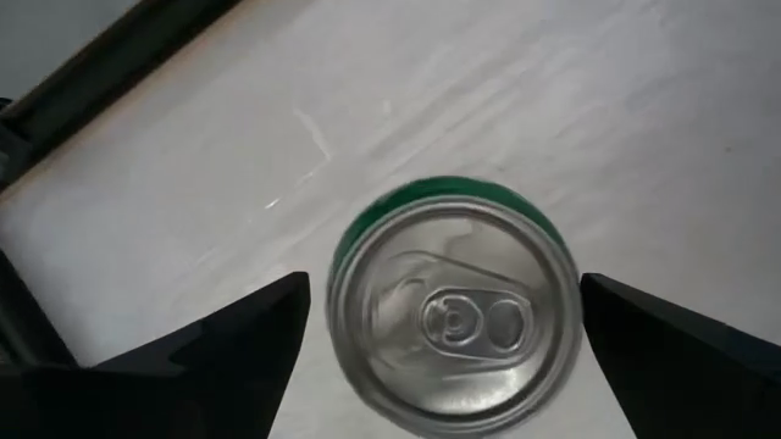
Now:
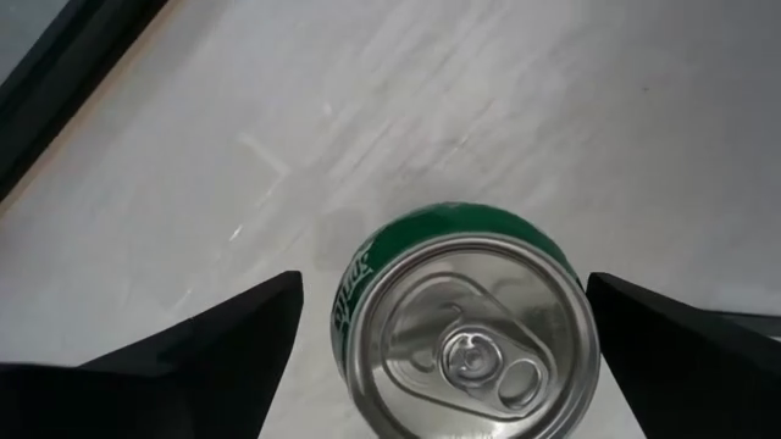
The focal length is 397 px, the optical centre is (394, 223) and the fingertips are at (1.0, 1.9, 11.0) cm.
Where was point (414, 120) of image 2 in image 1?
[472, 133]
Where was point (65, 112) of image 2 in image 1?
[146, 68]
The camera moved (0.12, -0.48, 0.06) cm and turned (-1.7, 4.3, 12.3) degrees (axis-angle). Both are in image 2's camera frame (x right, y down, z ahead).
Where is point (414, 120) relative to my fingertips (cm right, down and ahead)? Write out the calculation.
In image 1: (472, 133)
Lens distortion: small, but the point shifts too little to triangulate reliably
Estimated depth ≈ 20.1 cm
Right of the camera = (x - centre x) * depth / focal length = (414 - 394) * 20.1 / 397 = 1.0 cm
Down from the camera = (y - centre y) * depth / focal length = (120 - 223) * 20.1 / 397 = -5.2 cm
From the fingertips = (right, down, depth) - fingertips = (1.0, -5.2, 20.1) - (1.0, 1.9, 11.0) = (0.0, -7.1, 9.1) cm
Would closing now pinch that exact spot? no
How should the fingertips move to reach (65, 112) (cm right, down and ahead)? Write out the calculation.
In image 1: (146, 68)
Lens distortion: small
Corrected for the turn = (146, 68) rotated by (1.7, -4.3, -12.3) degrees = (68, 109)
Shift in x = 68 - 65 = 3 px, too small to triangulate
Estimated depth ≈ 19.8 cm
Right of the camera ≈ -16.7 cm
Down from the camera ≈ -5.6 cm
From the fingertips = (right, down, depth) - fingertips = (-16.7, -5.6, 19.8) - (1.0, 1.9, 11.0) = (-17.7, -7.5, 8.8) cm
Would closing now pinch that exact spot? no
